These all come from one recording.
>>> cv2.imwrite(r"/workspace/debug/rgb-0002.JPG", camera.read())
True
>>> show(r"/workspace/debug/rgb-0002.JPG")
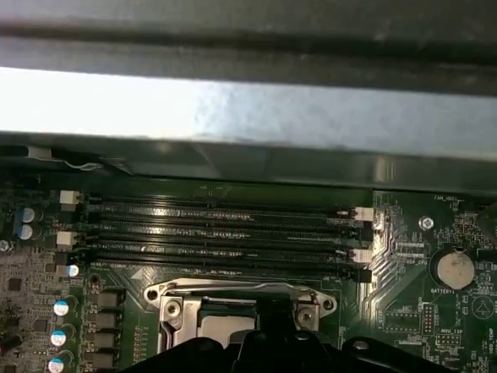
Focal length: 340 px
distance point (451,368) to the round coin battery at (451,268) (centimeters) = 5
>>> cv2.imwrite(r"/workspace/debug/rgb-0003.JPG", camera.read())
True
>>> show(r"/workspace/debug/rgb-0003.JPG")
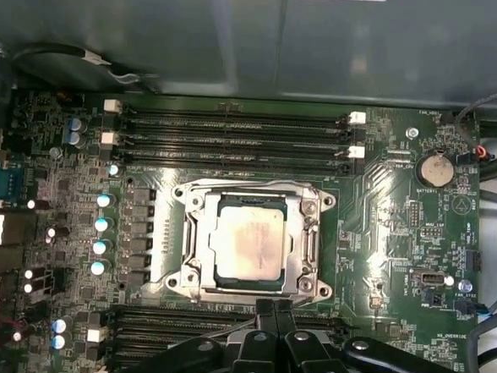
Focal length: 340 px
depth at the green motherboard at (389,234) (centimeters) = 21
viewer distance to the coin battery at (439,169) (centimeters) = 20
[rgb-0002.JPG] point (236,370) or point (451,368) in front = point (236,370)
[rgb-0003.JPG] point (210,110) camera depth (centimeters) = 21
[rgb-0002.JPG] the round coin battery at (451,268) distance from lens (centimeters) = 17
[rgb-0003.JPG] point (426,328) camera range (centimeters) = 20
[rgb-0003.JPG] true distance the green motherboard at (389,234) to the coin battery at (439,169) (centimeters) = 5
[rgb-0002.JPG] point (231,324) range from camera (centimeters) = 17
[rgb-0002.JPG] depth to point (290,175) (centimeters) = 17
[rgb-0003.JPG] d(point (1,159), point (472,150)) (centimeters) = 30
